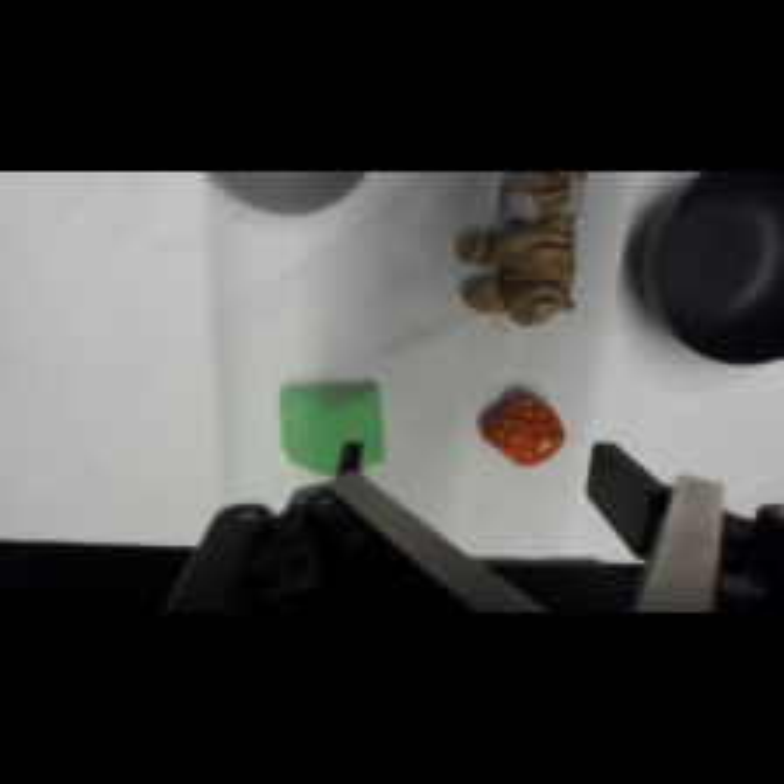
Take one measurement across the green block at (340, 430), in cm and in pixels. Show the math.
Real size: about 9.6 cm
Opposite edges: (285, 430), (383, 430)
Apparent size = 383 - 285 = 98 px
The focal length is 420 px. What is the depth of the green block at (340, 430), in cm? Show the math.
Distance from the camera = focal length * real size / apparent size = 420 * 9.6 / 98 = 41.1 cm
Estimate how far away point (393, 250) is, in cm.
38.8
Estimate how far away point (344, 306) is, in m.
0.401
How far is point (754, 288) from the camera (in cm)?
39.7
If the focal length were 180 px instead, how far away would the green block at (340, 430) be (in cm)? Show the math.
Distance from the camera = focal length * real size / apparent size = 180 * 9.6 / 98 = 17.6 cm
